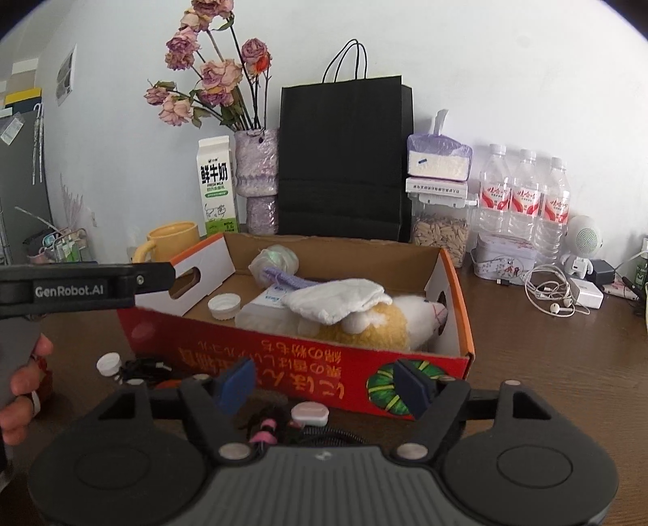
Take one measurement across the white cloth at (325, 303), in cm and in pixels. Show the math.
Actual span ≈ 7.1 cm
Edges: (294, 312), (383, 289)
Apparent span = √((383 - 294)² + (312 - 289)²) = 92 px
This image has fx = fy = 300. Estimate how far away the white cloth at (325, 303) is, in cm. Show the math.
Depth = focal length · actual span / apparent span = 300 · 7.1 / 92 = 23.2 cm
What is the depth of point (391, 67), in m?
0.471
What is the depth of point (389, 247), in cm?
38.3
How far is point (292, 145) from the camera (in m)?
0.536
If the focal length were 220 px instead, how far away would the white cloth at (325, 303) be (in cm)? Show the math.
Depth = focal length · actual span / apparent span = 220 · 7.1 / 92 = 17.0 cm
